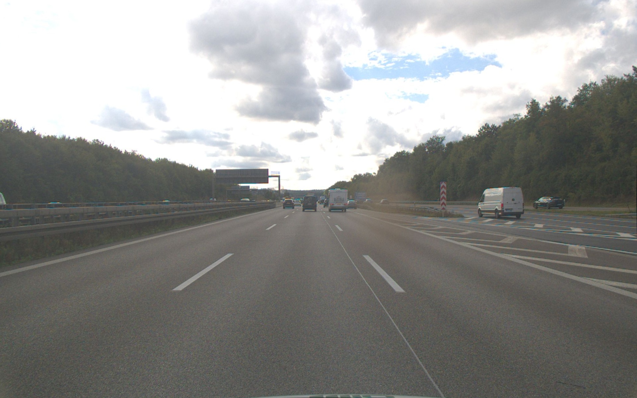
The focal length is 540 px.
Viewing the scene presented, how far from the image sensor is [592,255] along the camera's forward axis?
15.5 m

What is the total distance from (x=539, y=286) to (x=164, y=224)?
21326 mm

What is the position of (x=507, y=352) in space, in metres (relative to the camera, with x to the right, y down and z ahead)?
(1.88, 1.52, 5.48)

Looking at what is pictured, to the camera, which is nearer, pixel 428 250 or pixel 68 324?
pixel 68 324

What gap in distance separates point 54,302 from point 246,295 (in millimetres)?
2824

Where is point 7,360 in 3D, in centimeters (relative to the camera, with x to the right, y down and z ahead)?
(-303, 150, 513)

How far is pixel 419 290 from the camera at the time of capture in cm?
908

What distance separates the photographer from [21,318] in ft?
22.5

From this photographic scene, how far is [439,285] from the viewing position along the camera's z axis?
956 cm

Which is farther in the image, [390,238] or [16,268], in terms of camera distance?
[390,238]

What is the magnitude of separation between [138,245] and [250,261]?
6.05m

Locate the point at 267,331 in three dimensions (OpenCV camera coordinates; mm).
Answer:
(-650, 1509, 6243)

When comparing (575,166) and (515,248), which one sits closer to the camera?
(515,248)

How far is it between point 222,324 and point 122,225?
1550 centimetres

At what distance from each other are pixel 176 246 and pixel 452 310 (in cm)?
1144

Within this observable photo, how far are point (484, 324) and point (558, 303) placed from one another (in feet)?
6.68

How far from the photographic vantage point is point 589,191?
7044cm

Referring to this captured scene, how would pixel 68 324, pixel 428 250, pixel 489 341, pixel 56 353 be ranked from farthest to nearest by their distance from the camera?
pixel 428 250 → pixel 68 324 → pixel 489 341 → pixel 56 353

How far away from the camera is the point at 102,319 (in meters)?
6.76

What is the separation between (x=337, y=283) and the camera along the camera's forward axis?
32.3ft

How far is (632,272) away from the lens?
1179 cm

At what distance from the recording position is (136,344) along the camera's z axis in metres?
5.68

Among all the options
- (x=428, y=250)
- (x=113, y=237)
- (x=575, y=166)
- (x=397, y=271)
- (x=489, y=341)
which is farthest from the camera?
(x=575, y=166)
